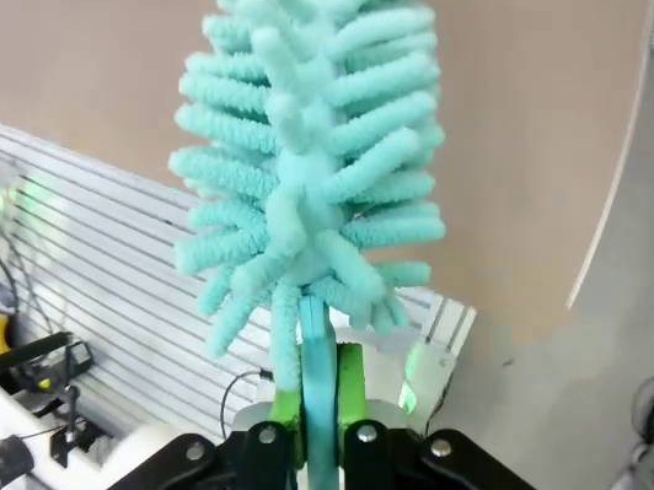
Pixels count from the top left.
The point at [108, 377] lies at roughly 70.6 cm from the camera.
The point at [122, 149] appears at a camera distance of 48.4 cm.
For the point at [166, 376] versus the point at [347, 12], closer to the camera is the point at [347, 12].
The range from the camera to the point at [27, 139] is 69.9 cm.
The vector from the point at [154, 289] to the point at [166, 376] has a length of 14.8 cm.
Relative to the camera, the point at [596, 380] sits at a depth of 115.4 cm.
